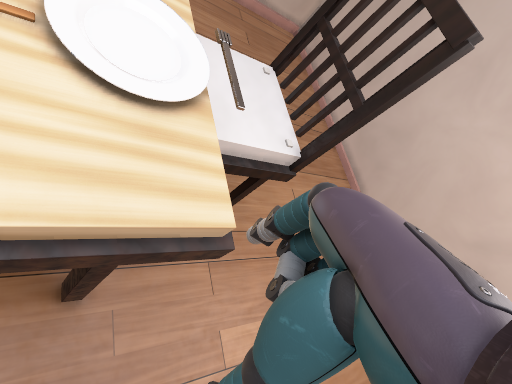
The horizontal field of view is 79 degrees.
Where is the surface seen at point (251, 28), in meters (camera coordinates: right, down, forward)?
(-0.035, -1.256, 2.379)

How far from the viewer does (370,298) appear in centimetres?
8.3

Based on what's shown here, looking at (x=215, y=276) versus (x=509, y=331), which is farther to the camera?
(x=215, y=276)

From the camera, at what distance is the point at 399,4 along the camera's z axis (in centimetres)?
208.4

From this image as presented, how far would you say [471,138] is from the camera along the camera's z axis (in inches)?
66.86

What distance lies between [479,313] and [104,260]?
0.384 metres

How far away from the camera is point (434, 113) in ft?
6.094

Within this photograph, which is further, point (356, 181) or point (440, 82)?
point (356, 181)

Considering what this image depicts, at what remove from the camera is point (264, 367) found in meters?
0.105

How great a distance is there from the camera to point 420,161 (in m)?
1.899

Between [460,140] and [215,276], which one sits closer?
[215,276]

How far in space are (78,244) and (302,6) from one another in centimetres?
286.6

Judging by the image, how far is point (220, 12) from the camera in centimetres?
220.1

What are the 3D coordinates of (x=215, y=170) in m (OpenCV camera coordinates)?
(-0.061, -0.032, 0.463)

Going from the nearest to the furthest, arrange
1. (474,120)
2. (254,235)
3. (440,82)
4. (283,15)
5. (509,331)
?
(509,331) → (254,235) → (474,120) → (440,82) → (283,15)

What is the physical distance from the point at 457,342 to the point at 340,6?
1.053 meters

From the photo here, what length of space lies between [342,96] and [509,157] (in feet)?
4.087

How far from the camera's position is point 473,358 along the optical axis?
6.2cm

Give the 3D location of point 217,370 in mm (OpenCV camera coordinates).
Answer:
(-135, 625, 1084)

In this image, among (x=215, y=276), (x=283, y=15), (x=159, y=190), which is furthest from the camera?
(x=283, y=15)

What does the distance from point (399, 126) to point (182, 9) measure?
1.785 meters

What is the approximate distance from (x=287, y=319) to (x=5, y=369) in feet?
3.311

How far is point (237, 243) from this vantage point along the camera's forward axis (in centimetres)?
138.3
